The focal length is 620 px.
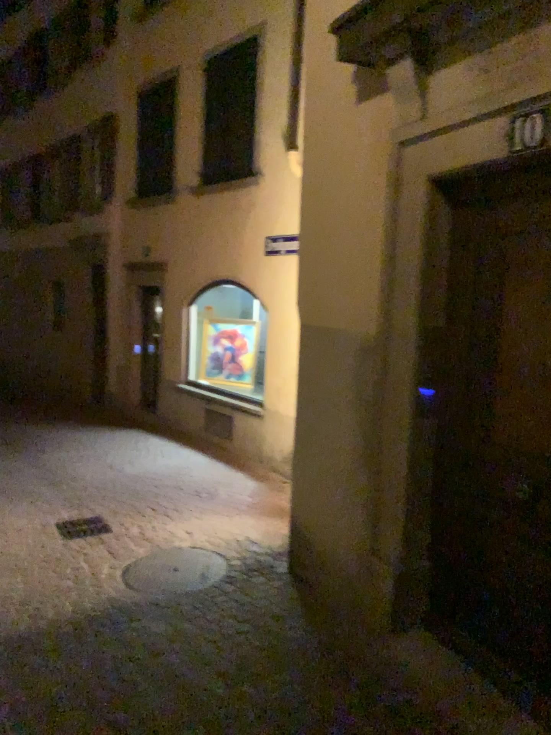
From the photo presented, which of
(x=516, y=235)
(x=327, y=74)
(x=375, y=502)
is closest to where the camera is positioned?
(x=516, y=235)

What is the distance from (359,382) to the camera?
345cm

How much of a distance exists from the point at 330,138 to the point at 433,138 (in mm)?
1019

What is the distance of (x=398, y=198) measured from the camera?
3.18m

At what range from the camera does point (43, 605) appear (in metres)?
3.63

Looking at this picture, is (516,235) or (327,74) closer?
(516,235)

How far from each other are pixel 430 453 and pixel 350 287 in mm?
1130

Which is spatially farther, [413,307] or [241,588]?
[241,588]

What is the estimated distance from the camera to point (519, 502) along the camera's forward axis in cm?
272

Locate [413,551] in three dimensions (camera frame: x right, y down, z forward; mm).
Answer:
(719, 992, 3195)

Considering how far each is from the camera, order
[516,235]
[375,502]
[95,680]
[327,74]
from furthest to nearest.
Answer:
[327,74] > [375,502] > [95,680] > [516,235]

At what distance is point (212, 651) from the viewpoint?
314 cm

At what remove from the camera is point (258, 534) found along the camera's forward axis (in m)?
4.89

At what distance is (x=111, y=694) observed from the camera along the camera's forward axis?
9.09ft

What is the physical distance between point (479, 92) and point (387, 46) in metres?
0.65

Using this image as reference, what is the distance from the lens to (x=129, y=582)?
3.99 metres

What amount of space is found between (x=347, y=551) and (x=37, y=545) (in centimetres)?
242

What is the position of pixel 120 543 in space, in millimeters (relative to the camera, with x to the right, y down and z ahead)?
(-1169, 1392, 4691)

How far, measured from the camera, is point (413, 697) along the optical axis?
2.77 meters

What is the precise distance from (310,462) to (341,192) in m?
1.70

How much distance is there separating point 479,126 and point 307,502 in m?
2.48

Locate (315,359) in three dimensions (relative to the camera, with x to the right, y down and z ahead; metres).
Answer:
(0.26, 0.00, 3.85)
